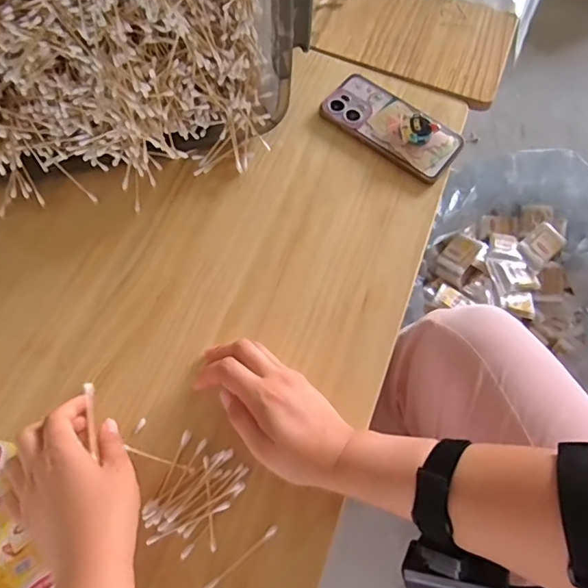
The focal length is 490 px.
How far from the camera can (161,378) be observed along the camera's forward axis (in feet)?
1.50

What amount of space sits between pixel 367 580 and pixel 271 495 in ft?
1.83

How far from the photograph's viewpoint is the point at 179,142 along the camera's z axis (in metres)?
0.52

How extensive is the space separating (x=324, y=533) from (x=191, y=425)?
0.14 m

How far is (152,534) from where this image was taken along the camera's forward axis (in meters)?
0.41

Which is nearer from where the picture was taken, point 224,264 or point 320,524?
point 320,524

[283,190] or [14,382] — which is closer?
[14,382]

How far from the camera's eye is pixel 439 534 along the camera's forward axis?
1.127 ft

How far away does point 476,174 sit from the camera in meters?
0.96

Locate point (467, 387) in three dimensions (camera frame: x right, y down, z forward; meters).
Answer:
(0.153, 0.081, 0.435)

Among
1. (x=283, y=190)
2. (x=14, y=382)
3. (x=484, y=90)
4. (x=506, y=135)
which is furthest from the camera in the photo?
(x=506, y=135)

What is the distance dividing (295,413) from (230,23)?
0.39 m

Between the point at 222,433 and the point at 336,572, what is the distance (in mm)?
570

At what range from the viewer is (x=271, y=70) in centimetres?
52.2

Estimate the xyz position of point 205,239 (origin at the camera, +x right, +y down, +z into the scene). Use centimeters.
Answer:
(-9.3, -5.8, 50.8)

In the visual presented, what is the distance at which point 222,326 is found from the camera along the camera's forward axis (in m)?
0.48

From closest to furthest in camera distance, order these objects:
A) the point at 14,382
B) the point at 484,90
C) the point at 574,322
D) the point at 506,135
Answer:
the point at 14,382
the point at 484,90
the point at 574,322
the point at 506,135

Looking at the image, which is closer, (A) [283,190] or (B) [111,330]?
(B) [111,330]

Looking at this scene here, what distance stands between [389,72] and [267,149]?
20.1 centimetres

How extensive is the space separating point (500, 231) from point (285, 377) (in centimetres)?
74.6

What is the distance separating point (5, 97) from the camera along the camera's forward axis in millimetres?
474

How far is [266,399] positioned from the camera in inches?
15.38

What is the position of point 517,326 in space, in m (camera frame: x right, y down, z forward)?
(0.221, 0.032, 0.484)
